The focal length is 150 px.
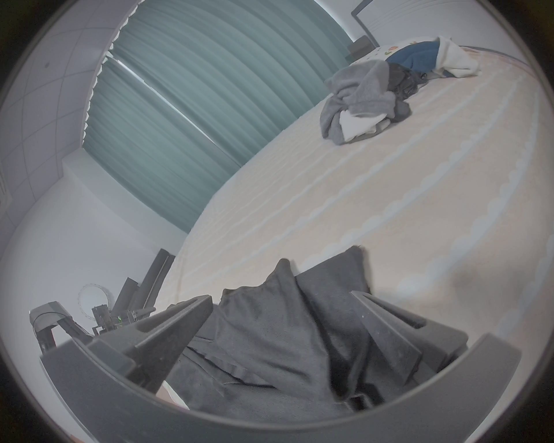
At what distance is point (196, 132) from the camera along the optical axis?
1.401 m

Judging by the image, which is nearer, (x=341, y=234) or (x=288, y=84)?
(x=341, y=234)

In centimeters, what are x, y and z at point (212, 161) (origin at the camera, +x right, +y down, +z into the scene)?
(-76.6, -71.6, 163.1)

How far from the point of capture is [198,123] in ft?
4.380

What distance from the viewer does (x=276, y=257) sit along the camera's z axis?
0.752 ft

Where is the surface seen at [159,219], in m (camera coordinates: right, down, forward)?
(-1.975, -0.033, 2.137)

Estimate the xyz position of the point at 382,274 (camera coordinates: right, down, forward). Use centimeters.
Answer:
(9.7, 4.8, 11.4)

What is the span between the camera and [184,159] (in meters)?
1.606

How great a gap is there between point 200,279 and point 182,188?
1962mm

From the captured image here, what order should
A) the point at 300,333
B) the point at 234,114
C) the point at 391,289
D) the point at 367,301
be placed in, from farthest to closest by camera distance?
the point at 234,114 > the point at 300,333 > the point at 391,289 > the point at 367,301

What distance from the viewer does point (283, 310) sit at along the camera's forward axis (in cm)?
15.8

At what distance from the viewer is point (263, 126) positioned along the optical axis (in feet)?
4.501

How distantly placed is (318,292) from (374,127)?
303 millimetres

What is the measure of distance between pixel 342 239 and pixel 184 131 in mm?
1965

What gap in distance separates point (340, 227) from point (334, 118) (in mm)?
296

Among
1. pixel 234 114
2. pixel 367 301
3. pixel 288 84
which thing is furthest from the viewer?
pixel 234 114

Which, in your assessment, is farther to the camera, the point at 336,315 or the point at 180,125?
the point at 180,125

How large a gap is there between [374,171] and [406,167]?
4.6 cm

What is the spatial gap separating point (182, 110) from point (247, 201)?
1.615 m

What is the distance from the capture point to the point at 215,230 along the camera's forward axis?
1.982 ft

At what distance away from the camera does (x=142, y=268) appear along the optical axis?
1.692 metres

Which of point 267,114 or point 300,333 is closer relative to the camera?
point 300,333

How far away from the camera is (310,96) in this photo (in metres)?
1.153
